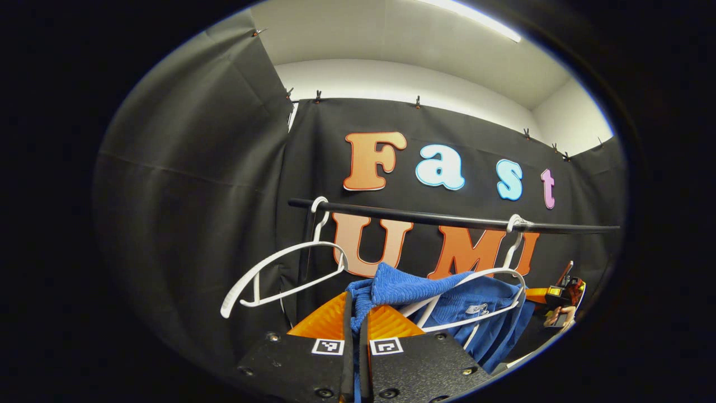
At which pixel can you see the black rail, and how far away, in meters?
[447,220], 0.235 meters

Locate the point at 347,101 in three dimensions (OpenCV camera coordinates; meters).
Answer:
(-0.054, -0.637, 0.824)

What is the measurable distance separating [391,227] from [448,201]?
10.61 inches

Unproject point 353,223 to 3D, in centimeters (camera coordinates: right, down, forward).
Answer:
(-1.8, 8.6, 71.6)

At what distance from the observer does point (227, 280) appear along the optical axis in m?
0.43

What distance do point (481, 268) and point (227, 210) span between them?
1011 millimetres

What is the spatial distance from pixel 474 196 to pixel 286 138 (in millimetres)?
942

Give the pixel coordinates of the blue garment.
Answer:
(417,288)

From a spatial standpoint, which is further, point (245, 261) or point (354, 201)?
point (354, 201)

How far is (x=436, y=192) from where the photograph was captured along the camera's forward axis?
0.68m

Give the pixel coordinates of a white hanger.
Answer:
(477, 273)

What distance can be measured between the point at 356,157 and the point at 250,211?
19.69 inches

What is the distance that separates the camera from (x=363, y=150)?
749 mm

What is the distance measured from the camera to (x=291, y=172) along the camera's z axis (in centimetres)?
79.5

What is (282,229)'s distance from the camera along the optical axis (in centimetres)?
77.2

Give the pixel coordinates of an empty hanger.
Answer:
[279, 275]

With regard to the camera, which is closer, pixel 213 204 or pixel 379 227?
pixel 213 204

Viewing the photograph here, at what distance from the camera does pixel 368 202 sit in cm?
71.6

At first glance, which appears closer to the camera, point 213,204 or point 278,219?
point 213,204

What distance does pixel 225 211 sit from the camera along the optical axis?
45.1cm

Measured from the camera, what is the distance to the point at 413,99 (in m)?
0.91
